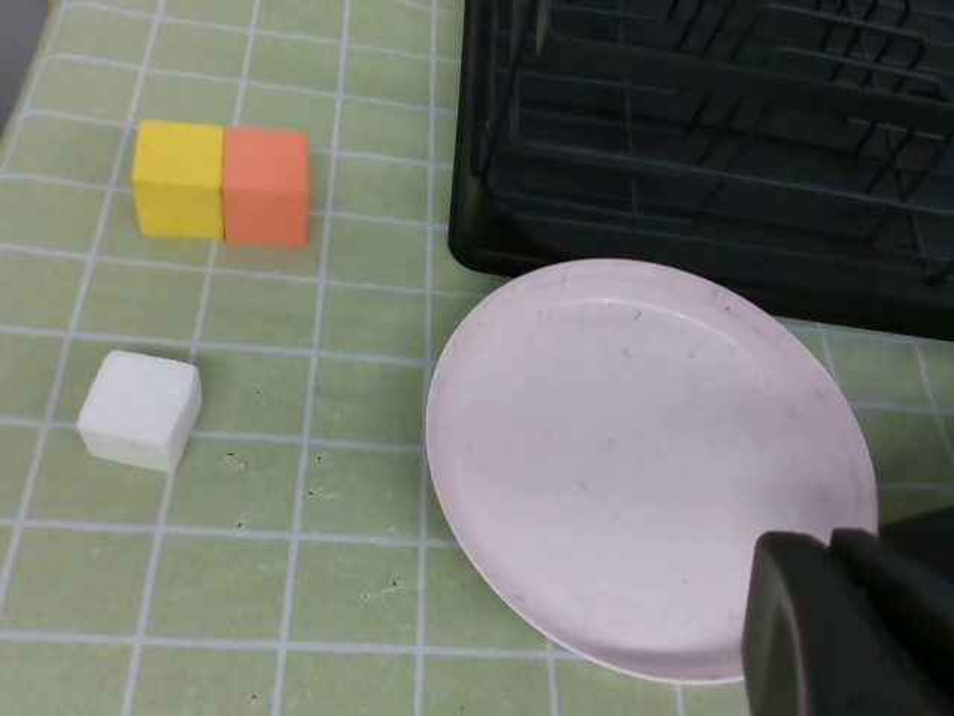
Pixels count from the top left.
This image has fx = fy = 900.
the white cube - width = 40 millimeters
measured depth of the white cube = 334 millimeters
